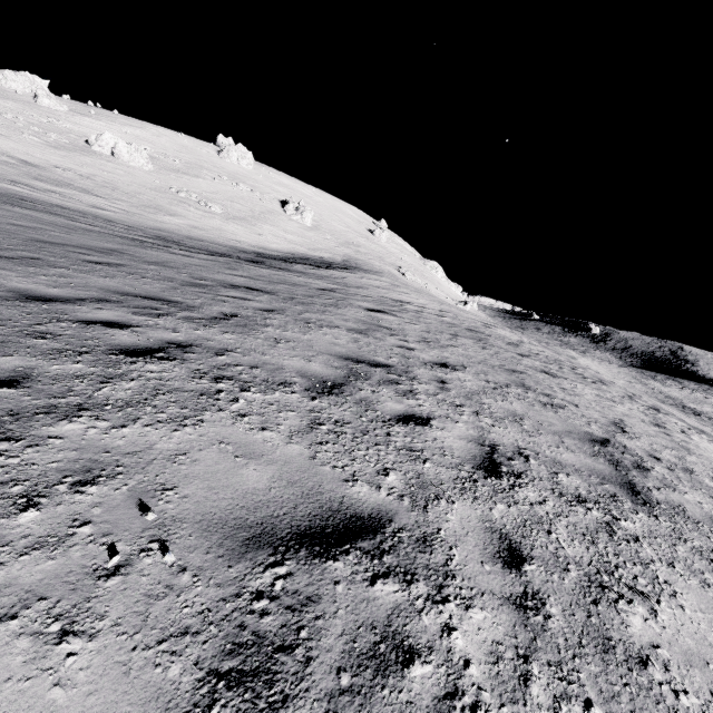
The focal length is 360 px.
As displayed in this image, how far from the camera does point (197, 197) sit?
4481 cm

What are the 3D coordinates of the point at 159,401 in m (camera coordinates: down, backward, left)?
(0.40, -3.15, 1.74)

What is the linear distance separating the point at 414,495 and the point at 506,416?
3.52m

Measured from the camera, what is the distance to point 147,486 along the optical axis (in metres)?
2.20

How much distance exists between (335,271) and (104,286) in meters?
21.9

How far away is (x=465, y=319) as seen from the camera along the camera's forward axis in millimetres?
19781

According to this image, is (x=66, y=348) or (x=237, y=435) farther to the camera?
(x=66, y=348)

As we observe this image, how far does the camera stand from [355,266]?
4250 centimetres

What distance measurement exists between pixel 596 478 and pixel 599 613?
264cm

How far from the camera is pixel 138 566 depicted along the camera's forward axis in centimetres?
172

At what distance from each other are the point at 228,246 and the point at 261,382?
90.7 feet

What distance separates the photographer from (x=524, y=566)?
2.58 metres

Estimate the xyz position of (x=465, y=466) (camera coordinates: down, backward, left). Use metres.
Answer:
(1.16, -3.76, -1.15)

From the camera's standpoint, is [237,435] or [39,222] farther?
[39,222]

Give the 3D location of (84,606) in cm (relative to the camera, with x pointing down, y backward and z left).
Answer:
(104, -149, 114)

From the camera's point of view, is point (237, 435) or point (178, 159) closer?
point (237, 435)

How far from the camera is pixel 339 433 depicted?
356 centimetres

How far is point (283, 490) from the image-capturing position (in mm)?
2531

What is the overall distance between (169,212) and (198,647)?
4198 centimetres

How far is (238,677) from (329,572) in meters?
0.67

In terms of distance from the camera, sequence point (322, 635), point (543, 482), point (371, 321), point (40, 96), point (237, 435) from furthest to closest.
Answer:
point (40, 96), point (371, 321), point (543, 482), point (237, 435), point (322, 635)

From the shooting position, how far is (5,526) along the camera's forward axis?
1.71 m

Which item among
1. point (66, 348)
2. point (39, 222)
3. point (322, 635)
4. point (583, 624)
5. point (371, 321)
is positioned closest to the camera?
point (322, 635)
